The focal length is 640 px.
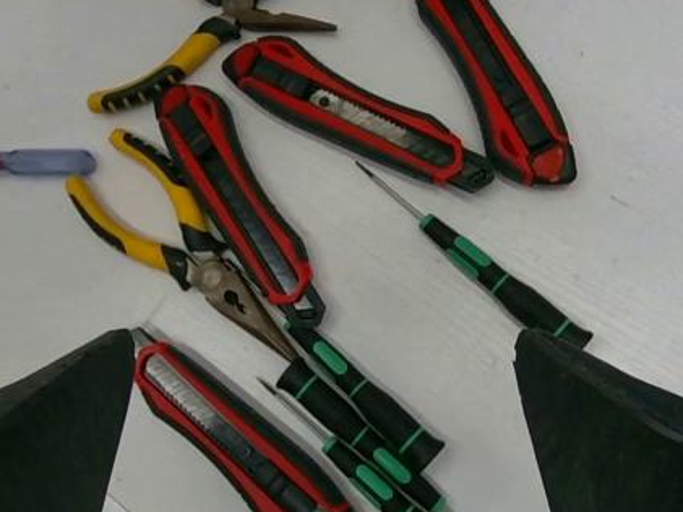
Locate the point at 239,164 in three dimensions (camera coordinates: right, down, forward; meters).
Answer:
(-0.054, -0.048, 0.335)

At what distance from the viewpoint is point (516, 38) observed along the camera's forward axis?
33.9 cm

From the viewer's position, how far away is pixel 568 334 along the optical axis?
0.293 m

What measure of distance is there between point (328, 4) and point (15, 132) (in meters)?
0.203

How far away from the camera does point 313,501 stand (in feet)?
0.970

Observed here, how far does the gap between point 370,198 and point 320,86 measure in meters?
0.065

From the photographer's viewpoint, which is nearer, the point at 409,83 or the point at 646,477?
the point at 646,477

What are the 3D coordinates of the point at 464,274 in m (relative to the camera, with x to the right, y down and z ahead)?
(0.061, 0.009, 0.320)

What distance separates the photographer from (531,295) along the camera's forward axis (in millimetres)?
302

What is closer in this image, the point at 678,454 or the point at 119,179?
the point at 678,454

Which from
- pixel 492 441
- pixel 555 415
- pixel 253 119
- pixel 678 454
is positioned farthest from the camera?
pixel 253 119

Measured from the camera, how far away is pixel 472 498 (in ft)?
0.987

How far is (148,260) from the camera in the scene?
1.108ft

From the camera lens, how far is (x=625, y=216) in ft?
1.028

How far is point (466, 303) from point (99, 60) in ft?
0.846

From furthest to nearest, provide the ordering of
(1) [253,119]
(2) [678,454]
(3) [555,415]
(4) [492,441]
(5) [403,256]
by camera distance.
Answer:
1. (1) [253,119]
2. (5) [403,256]
3. (4) [492,441]
4. (3) [555,415]
5. (2) [678,454]

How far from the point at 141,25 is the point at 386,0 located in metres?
0.147

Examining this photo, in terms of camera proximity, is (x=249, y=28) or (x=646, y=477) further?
(x=249, y=28)

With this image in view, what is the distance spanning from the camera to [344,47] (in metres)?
0.354

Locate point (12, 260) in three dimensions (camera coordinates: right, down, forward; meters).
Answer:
(-0.191, 0.002, 0.364)

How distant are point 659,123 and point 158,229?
267mm

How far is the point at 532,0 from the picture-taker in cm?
34.1

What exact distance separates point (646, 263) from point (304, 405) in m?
0.179
